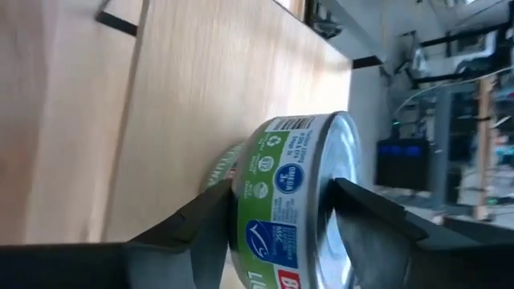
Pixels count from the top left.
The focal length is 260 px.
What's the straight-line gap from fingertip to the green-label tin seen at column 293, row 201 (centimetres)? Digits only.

2.5

